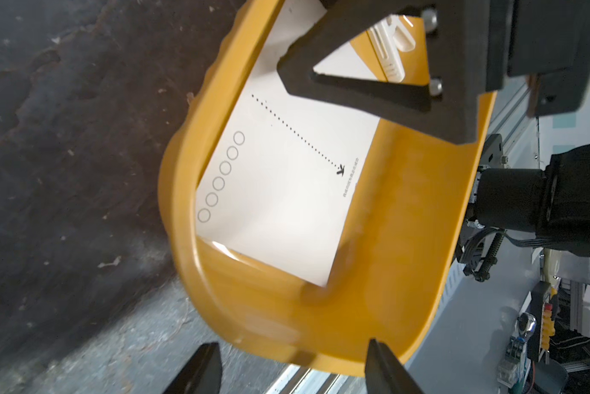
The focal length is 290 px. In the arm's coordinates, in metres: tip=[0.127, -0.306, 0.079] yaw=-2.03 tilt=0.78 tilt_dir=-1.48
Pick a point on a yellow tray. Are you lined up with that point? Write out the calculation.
Yellow tray: pixel (382, 243)
Going straight down, the gripper lands at: (280, 351)
Gap right in the picture ≈ 0.111 m
Gap up in the picture ≈ 0.012 m
Picture right, in the arm's axes = (cos(yaw), sin(yaw)) = (cos(-2.03), sin(-2.03)) = (-0.443, -0.896)
Picture up, in the arm's axes = (-sin(yaw), cos(yaw)) = (0.896, -0.443)
Move = gap right × picture right + gap up × picture up = 0.111 × (-0.443, -0.896) + 0.012 × (0.896, -0.443) = (-0.038, -0.105) m
New position = tip + move = (0.127, -0.306) + (-0.038, -0.105) = (0.089, -0.411) m
Length of the move = √((-0.038)² + (-0.105)²) = 0.112 m
Lined up (within 0.02 m)? 0.112 ≥ 0.02, so no
